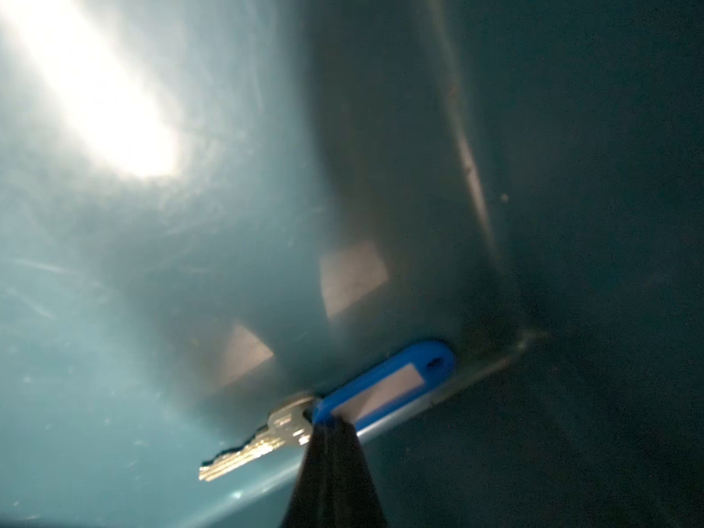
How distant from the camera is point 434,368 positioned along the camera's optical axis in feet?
0.319

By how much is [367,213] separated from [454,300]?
0.039 metres

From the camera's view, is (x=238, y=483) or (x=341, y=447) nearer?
(x=341, y=447)

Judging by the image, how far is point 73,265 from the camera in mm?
51

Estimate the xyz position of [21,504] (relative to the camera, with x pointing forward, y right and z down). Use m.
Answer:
(0.083, -0.102, 0.069)

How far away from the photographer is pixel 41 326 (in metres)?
0.056

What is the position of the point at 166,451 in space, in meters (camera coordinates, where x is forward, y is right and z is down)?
(0.089, -0.059, 0.055)

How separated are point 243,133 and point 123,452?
0.096 meters

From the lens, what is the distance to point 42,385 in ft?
0.210

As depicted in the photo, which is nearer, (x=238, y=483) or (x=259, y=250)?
(x=259, y=250)

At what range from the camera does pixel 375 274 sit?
0.077m

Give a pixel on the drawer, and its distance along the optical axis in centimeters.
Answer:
(56, 319), 5.6 centimeters

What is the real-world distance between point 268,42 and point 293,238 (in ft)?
0.109

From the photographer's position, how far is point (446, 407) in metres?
0.100

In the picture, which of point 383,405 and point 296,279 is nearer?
point 296,279

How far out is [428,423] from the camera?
0.099m

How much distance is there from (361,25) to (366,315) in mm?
60

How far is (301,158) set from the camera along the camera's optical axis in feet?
0.175

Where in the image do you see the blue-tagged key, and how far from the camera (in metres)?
[286, 429], 0.096 metres
